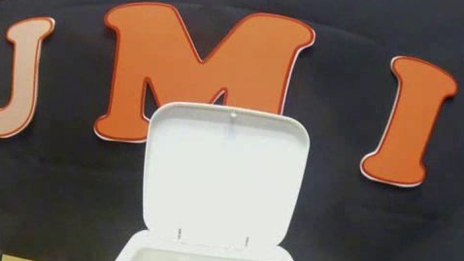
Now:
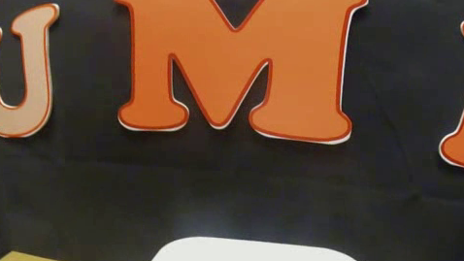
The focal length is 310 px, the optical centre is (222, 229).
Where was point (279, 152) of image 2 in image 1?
hidden
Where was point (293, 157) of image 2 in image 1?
hidden
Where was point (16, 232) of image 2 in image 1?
out of view
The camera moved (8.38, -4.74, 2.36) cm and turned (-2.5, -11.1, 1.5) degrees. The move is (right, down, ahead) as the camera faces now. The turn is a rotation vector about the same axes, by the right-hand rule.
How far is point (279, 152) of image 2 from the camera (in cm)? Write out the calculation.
Match in image 1: hidden, so can't triangulate
Estimated depth ≈ 45.0 cm
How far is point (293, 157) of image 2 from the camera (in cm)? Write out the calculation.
Match in image 1: hidden, so can't triangulate
Estimated depth ≈ 45.2 cm
